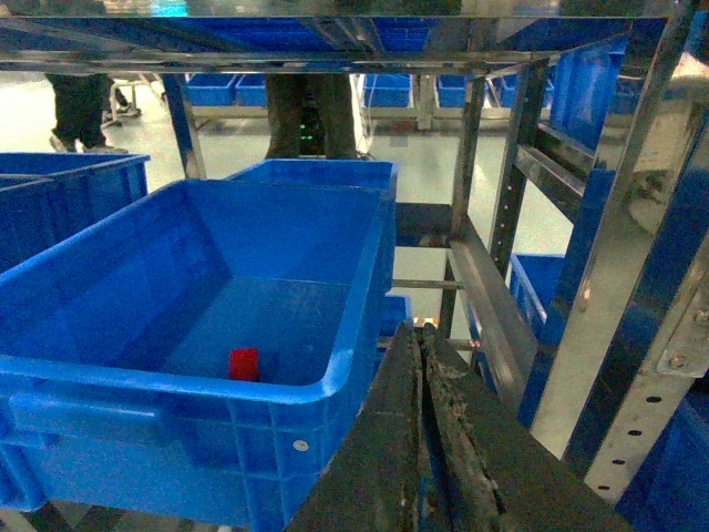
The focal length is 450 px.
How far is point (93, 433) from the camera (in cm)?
28.5
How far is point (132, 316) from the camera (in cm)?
57.4
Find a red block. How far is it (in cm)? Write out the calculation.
Pixel: (243, 364)
Edge pixels: (229, 364), (258, 364)
Apparent size = 258 - 229 = 29 px
Actual size ≈ 3.1 cm
Depth = focal length · actual size / apparent size = 450 · 3.1 / 29 = 48.1 cm
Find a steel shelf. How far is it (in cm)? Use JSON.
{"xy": [643, 333], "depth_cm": 37.0}
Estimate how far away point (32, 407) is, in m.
0.282
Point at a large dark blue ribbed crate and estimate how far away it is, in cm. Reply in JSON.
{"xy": [167, 388], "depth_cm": 26.4}
